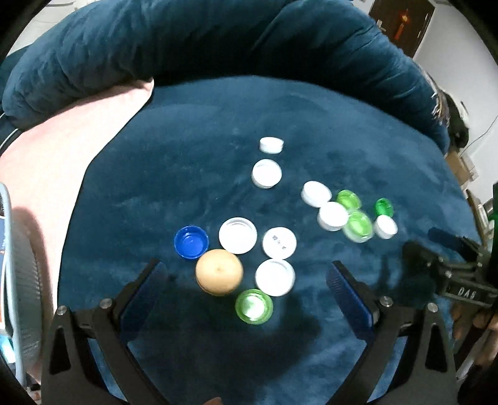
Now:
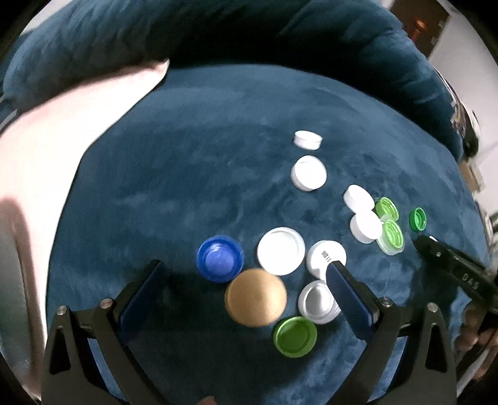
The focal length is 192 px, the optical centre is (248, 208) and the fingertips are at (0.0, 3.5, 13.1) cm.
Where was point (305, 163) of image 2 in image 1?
[263, 166]
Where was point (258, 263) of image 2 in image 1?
[220, 245]
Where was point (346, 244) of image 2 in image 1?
[299, 230]
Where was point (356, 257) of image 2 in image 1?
[308, 241]
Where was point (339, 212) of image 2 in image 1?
[294, 204]
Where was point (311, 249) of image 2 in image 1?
[264, 234]
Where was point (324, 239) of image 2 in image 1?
[277, 226]
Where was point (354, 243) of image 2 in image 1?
[308, 230]
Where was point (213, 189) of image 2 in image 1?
[187, 192]
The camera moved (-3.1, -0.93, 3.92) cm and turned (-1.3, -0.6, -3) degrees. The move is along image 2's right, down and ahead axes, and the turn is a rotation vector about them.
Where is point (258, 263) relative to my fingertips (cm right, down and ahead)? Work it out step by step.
In image 1: (220, 245)
Lens distortion: small
Without the rotation = (220, 245) rotated by (1.3, 0.6, 3) degrees = (220, 239)
Shift in x = 220 - 258 = -38 px
Pixels from centre = 220 - 248 = -28 px
Depth = (focal length * move right - pixels from centre * move ahead) / shift = (192 * (-3.1) - (-28) * 3.92) / (-38) = (-595.2 - (-109.76)) / (-38) = -485.44 / (-38) = 12.8 cm
Right of the camera = (x - centre x) * depth / focal length = (258 - 248) * 12.8 / 192 = 0.7 cm
Down from the camera = (y - centre y) * depth / focal length = (263 - 208) * 12.8 / 192 = 3.7 cm
Offset = (right, down, depth) - fingertips = (0.7, 3.7, 12.8) - (0.0, 3.5, 13.1) = (0.7, 0.2, -0.3) cm
Would the fingertips close on that exact spot? yes
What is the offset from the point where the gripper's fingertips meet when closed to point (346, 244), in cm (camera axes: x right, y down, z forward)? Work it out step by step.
In image 1: (299, 230)
Lens distortion: too large to triangulate
Depth by eye: about 14.3 cm
Right of the camera: about 8.2 cm
Down from the camera: about 3.0 cm
Offset = (right, down, depth) - fingertips = (8.2, 3.0, 14.3) - (0.0, 3.5, 13.1) = (8.2, -0.5, 1.2) cm
Would the fingertips close on that exact spot? no
